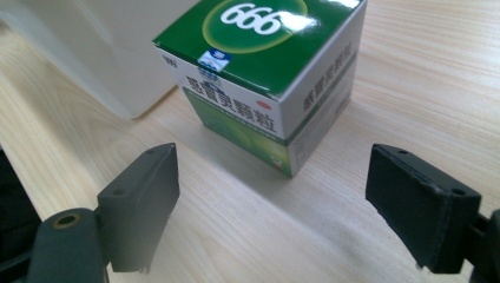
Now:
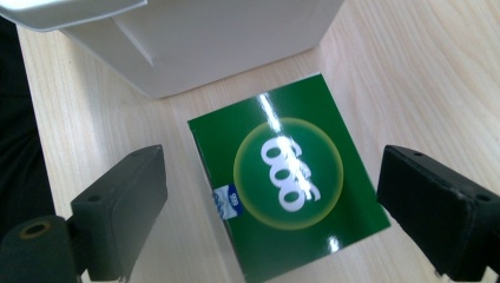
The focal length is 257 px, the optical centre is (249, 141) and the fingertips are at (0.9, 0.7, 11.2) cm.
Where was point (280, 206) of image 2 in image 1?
[262, 35]
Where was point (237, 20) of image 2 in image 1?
out of view
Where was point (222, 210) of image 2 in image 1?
[213, 67]
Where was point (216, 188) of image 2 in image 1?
[199, 57]
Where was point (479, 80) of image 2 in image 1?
out of view
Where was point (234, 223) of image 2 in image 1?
[230, 67]
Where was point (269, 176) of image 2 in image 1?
[239, 27]
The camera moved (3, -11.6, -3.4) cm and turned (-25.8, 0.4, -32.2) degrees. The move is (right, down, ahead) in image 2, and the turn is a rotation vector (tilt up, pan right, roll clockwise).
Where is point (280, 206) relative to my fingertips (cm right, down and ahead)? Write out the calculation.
Same point in image 1: (262, 35)
Lens distortion: small
Without the rotation = (262, 35) rotated by (25.8, -0.4, 32.2) degrees = (378, -102)
Shift in y = -102 - 206 = -308 px
Pixels from centre = -102 - 141 = -243 px
Depth = (focal length × move down - pixels from centre × move ahead) / shift = (257 × (-11.6) - (-243) × (-3.4)) / (-308) = (-2981.2 - 826.2) / (-308) = -3807.4 / (-308) = 12.4 cm
Right of the camera = (x - centre x) × depth / focal length = (280 - 249) × 12.4 / 257 = 1.5 cm
Down from the camera = (y - centre y) × depth / focal length = (206 - 141) × 12.4 / 257 = 3.1 cm
Offset = (right, down, depth) - fingertips = (1.5, 3.1, 12.4) - (0.9, 0.7, 11.2) = (0.6, 2.4, 1.2) cm
Would closing now pinch that exact spot? no
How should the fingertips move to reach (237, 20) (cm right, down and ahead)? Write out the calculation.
Same point in image 1: out of view, so can't triangulate
Depth ≈ 13.8 cm
Right of the camera = (x - centre x) × depth / focal length = (237 - 249) × 13.8 / 257 = -0.6 cm
Down from the camera = (y - centre y) × depth / focal length = (20 - 141) × 13.8 / 257 = -6.5 cm
Offset = (right, down, depth) - fingertips = (-0.6, -6.5, 13.8) - (0.9, 0.7, 11.2) = (-1.5, -7.2, 2.6) cm
Would closing now pinch that exact spot? no
